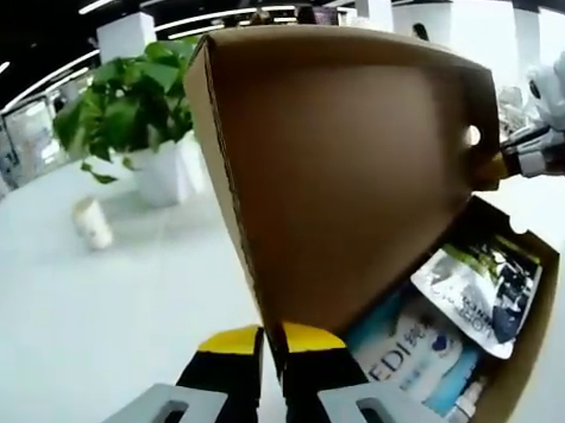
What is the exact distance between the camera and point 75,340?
219 millimetres

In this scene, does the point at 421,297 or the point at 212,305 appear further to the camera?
the point at 212,305

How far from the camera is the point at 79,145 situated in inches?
10.32

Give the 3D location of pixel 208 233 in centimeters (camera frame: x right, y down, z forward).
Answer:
(-11.4, 3.4, 37.9)

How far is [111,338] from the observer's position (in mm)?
231

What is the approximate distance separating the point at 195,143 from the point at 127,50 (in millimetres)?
5297

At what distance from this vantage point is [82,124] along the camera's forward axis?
245 mm

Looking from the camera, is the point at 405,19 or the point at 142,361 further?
the point at 405,19

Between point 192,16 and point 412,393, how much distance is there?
6829mm

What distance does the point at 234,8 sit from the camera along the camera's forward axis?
14.972ft

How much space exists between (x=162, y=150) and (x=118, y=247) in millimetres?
185

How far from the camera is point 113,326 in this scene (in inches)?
9.64

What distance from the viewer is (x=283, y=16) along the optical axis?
473.5cm

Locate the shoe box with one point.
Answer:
(519, 370)

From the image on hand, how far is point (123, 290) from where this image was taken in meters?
0.293

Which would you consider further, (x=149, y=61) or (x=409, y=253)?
(x=149, y=61)

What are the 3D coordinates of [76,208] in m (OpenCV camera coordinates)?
(-0.358, -0.006, 0.333)

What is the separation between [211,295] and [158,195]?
0.249m
